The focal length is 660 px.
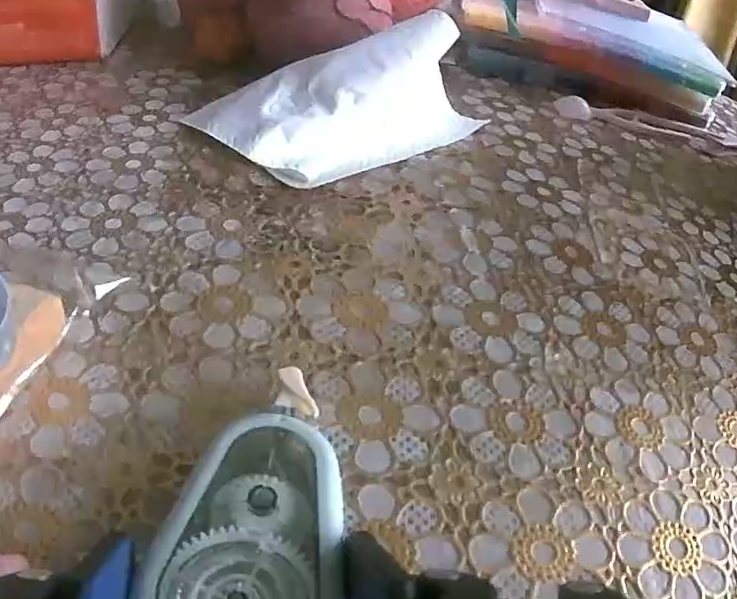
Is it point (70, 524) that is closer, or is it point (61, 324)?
point (70, 524)

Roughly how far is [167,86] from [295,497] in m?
0.280

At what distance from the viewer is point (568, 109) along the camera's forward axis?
1.270 feet

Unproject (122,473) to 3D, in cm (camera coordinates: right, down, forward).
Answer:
(-6.9, 4.9, 17.3)

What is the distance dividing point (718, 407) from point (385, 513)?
146 mm

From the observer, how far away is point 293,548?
128mm

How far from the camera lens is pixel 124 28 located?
1.300ft

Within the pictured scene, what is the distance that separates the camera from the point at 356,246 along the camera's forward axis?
10.27 inches

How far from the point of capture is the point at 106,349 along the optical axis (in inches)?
8.05

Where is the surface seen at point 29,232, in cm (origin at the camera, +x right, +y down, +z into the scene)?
(-13.6, -3.1, 24.4)

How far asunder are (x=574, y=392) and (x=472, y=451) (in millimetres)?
50

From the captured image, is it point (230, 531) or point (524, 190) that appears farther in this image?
point (524, 190)

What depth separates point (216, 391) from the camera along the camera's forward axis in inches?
7.85

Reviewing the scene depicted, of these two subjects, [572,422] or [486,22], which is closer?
[572,422]

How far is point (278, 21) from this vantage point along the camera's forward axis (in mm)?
341

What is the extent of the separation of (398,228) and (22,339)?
155 mm

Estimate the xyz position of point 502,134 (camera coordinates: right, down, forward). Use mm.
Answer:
(76, -91, 352)

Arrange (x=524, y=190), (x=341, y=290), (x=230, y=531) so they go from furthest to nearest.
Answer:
(x=524, y=190), (x=341, y=290), (x=230, y=531)

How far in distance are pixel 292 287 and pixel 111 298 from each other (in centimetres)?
6.5

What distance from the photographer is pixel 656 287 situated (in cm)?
27.7

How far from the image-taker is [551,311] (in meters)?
0.252

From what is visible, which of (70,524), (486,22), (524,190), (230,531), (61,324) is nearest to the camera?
(230,531)

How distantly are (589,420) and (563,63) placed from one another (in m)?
0.275
